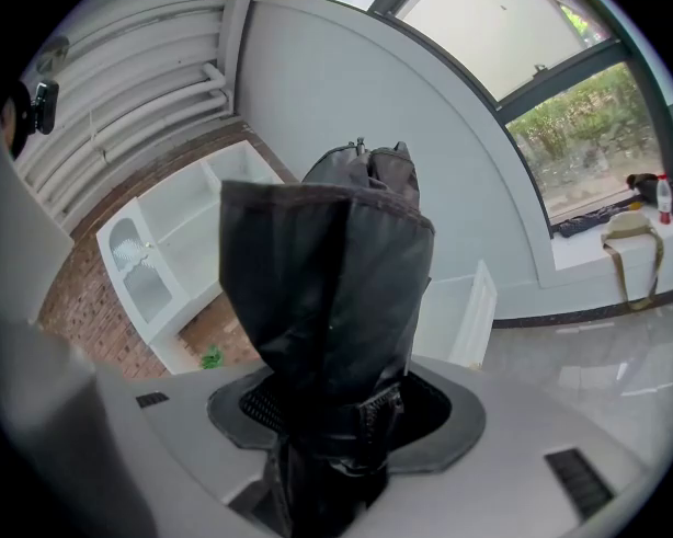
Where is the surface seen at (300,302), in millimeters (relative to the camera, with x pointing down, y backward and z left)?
(12, -58, 13)

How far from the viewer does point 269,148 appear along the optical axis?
1241 mm

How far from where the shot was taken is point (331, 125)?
764 mm

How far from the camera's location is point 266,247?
0.166ft

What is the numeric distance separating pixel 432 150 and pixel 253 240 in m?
0.828

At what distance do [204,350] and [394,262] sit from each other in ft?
3.878

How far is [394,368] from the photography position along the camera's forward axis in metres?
0.072

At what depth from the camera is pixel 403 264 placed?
0.061 metres

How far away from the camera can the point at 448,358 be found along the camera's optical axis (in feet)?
0.893

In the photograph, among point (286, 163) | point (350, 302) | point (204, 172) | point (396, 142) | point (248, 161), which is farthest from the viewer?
point (286, 163)

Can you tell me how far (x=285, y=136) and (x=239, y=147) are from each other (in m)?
0.369

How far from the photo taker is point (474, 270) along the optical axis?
0.738 meters

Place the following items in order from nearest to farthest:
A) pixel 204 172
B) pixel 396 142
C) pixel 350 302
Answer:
pixel 350 302
pixel 396 142
pixel 204 172

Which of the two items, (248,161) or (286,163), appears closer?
(248,161)

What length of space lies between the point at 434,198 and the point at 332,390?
2.848 feet

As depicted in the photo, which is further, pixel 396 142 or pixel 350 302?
pixel 396 142

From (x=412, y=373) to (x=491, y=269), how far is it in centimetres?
96.1

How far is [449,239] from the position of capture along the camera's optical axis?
2.454 ft

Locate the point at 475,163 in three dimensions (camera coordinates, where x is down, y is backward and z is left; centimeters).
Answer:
(-42.5, -47.2, -54.6)

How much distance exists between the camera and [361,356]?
0.214 feet

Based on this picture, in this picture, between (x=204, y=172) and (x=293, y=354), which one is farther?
(x=204, y=172)

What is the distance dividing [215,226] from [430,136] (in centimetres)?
118.5

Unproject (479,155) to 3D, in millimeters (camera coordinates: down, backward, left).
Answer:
(-449, -439, -548)
